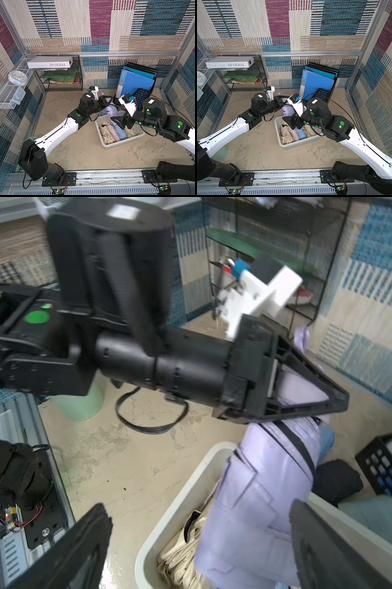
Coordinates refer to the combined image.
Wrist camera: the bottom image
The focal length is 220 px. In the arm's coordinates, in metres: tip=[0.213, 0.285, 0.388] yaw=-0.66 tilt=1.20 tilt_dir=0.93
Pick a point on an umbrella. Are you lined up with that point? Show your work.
Umbrella: at (264, 495)
Going straight down, the gripper lands at: (208, 556)
Error right in the picture ≈ 0.044 m
Error up in the picture ≈ 0.033 m
Picture right, in the arm's axes = (cos(yaw), sin(yaw)) = (cos(-0.66), sin(-0.66)) = (0.790, -0.613)
Picture up, in the arm's axes = (-sin(yaw), cos(yaw)) = (0.613, 0.790)
Move = error right × picture right + error up × picture up = 0.044 × (0.790, -0.613) + 0.033 × (0.613, 0.790) = (0.055, -0.001) m
New position = tip + move = (0.213, 0.285) + (0.055, -0.001) = (0.268, 0.284) m
Length of the move = √(0.055² + (-0.001)²) = 0.055 m
Lined up (within 0.02 m)? 0.055 ≥ 0.02, so no
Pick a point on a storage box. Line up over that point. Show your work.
Storage box: at (185, 491)
Going straight down, the gripper lands at: (208, 556)
Error right in the picture ≈ -0.034 m
Error up in the picture ≈ 0.088 m
Picture right, in the arm's axes = (cos(yaw), sin(yaw)) = (cos(-0.66), sin(-0.66)) = (0.790, -0.613)
Picture up, in the arm's axes = (-sin(yaw), cos(yaw)) = (0.613, 0.790)
Move = error right × picture right + error up × picture up = -0.034 × (0.790, -0.613) + 0.088 × (0.613, 0.790) = (0.027, 0.090) m
New position = tip + move = (0.213, 0.285) + (0.027, 0.090) = (0.240, 0.375) m
Length of the move = √(0.027² + 0.090²) = 0.094 m
Lined up to begin with (within 0.02 m)? 0.094 ≥ 0.02, so no
